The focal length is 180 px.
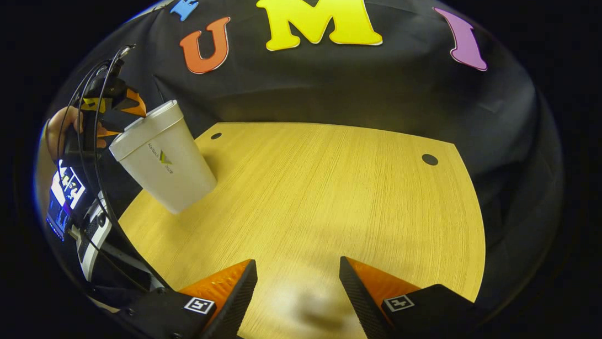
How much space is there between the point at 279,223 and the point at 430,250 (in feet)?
1.052

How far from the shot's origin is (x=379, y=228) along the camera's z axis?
12.03 inches

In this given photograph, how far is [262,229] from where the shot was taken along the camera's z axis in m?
0.343

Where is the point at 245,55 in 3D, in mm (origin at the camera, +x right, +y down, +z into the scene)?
(-195, -476, 492)

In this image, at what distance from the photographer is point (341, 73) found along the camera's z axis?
45.7cm

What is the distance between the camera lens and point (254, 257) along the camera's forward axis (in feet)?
0.965

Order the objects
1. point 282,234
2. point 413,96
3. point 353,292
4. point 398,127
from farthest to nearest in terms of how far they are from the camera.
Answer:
point 398,127, point 413,96, point 282,234, point 353,292

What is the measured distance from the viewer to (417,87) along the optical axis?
38.7 centimetres

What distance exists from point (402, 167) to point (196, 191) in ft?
1.864

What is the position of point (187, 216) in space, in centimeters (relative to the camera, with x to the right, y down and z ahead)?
(-31.2, 14.0, 39.8)

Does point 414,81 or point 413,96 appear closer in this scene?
point 414,81

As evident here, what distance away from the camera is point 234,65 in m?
0.535

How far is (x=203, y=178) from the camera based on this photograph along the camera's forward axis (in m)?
0.420

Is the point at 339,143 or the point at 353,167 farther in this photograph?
the point at 339,143

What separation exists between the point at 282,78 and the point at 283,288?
66.2cm

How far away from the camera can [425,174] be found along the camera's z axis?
0.392 metres

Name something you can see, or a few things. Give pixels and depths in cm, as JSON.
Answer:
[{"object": "white garbage bin", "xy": [165, 155], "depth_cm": 31.7}, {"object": "desk", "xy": [331, 200], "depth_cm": 38.1}]

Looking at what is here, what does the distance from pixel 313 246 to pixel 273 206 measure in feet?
0.462
